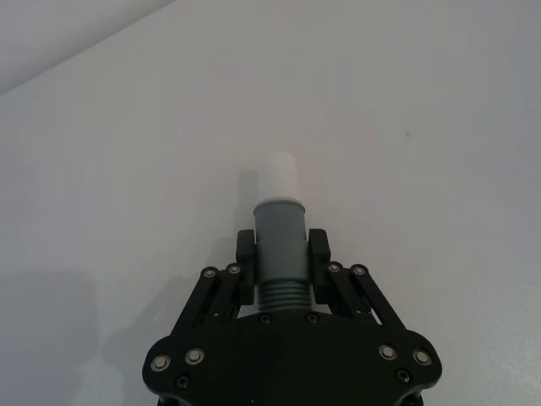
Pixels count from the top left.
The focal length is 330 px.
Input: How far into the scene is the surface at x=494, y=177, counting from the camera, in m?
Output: 0.174
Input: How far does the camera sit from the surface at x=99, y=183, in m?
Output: 0.201
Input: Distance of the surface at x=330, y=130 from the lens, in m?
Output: 0.196
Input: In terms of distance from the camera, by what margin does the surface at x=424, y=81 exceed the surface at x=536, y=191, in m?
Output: 0.033
